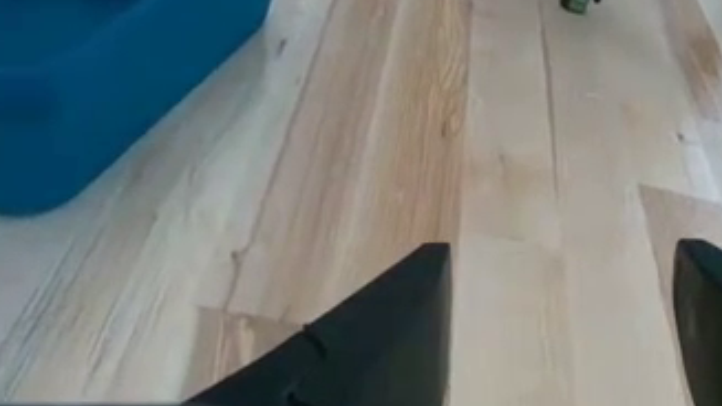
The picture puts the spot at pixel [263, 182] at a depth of 29 cm.
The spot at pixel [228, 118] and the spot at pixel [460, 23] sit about 16 cm from each other.
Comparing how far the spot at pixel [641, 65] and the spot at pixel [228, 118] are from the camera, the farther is the spot at pixel [641, 65].
